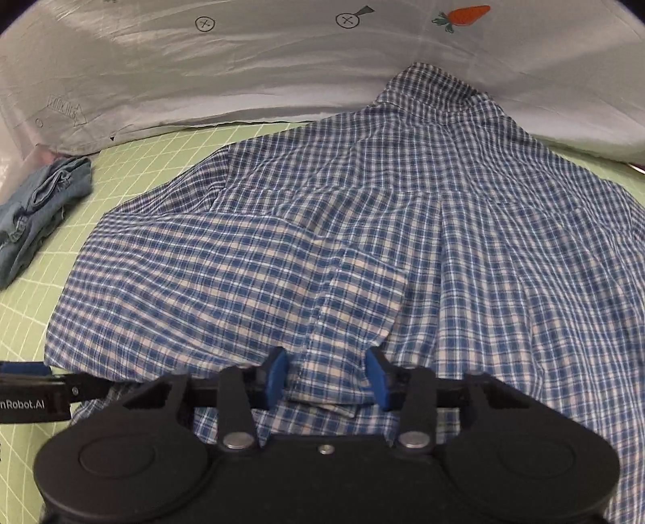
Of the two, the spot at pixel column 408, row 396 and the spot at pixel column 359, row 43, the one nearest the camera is the spot at pixel column 408, row 396.
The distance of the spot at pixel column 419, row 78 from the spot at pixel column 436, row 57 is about 4.5 cm.
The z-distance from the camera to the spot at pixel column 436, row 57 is 27.6 cm.
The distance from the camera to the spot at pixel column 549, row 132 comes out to 28.4 cm.
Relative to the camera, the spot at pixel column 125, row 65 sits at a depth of 30.3 cm.
